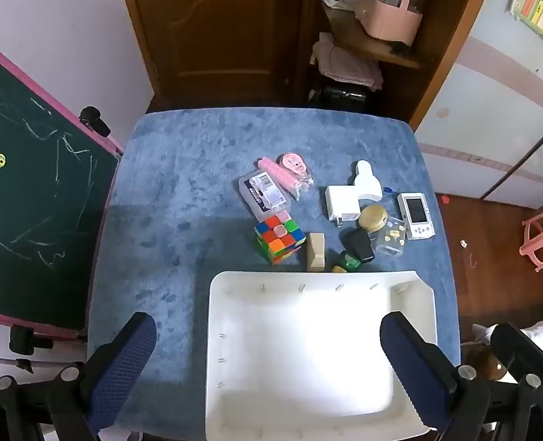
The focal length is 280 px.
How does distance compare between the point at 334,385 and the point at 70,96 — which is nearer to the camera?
the point at 334,385

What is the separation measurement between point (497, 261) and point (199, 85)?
6.525 feet

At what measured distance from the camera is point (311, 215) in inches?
18.51

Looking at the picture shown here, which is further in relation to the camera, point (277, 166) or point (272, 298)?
point (277, 166)

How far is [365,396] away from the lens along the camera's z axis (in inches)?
13.45

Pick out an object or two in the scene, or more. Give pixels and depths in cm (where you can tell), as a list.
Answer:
- beige block [316,252]: 39.9 cm
- clear box [262,195]
- empty white tray [220,340]
- colour cube [279,236]: 39.6 cm
- black adapter [358,244]: 42.8 cm
- white handheld console [416,215]: 45.6 cm

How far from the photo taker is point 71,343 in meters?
0.446

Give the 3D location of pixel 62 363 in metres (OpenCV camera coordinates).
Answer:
(-0.530, 0.353, 0.471)

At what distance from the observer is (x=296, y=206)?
47.7cm

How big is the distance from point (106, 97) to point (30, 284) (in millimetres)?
929

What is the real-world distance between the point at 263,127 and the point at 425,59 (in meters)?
0.617

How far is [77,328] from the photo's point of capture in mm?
478

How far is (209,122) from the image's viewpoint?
560 mm

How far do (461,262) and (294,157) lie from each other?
1159 millimetres

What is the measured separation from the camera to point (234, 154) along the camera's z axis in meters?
0.522

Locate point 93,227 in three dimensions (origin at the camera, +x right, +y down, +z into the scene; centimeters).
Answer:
(-43.5, 1.1, 57.3)

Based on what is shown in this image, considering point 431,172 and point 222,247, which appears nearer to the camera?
point 222,247

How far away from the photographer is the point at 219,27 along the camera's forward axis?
109.5cm
